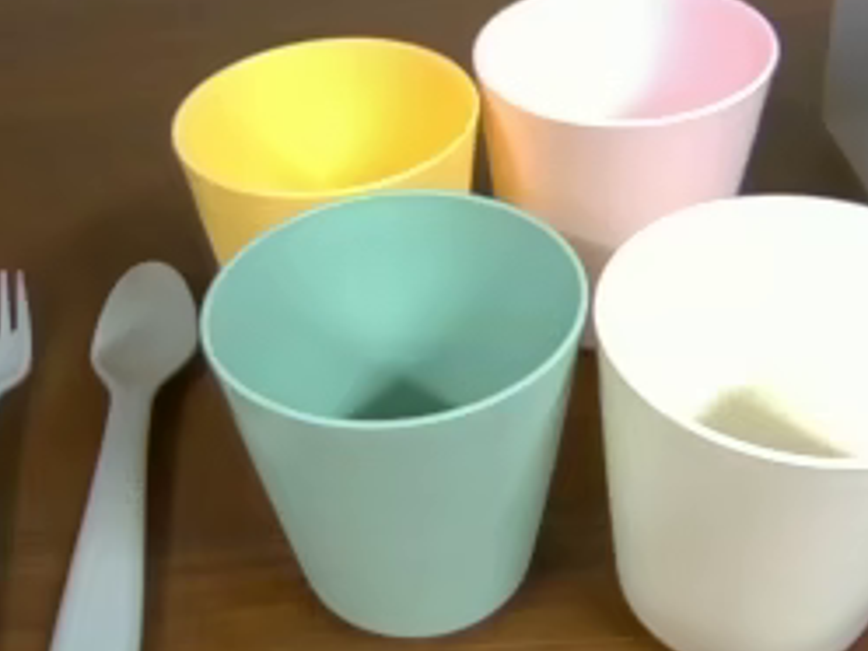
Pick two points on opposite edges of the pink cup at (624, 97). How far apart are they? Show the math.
Actual size: about 8.0 cm
Edge pixels: (495, 178), (757, 15)
Size in pixels = sqrt((757 - 495)^2 + (178 - 15)^2) = 309 px
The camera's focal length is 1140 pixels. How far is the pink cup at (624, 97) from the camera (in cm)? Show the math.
Distance = focal length * actual size / size in pixels = 1140 * 8.0 / 309 = 29.5 cm
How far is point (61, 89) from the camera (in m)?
0.496
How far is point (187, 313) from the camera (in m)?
0.360
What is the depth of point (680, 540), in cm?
22.2
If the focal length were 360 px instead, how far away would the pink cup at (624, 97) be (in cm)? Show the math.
Distance = focal length * actual size / size in pixels = 360 * 8.0 / 309 = 9.3 cm
